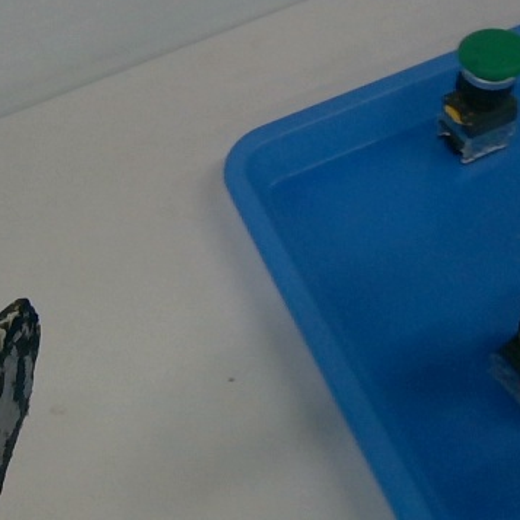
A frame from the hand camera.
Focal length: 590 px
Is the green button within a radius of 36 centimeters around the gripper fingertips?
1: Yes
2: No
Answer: 1
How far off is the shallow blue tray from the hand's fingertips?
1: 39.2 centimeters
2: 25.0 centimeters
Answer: 2
